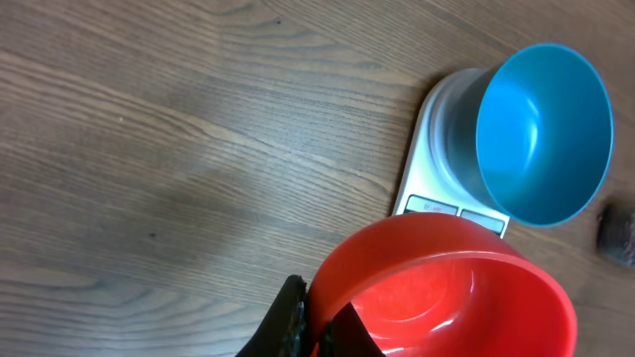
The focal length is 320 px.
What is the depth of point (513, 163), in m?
0.36
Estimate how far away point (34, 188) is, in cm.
26.1
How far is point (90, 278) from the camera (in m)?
0.28
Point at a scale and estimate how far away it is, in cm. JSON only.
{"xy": [431, 149], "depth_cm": 34.6}
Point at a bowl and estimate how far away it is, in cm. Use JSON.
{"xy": [541, 134], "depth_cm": 36.1}
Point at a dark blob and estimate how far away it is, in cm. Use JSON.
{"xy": [618, 236], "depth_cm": 43.8}
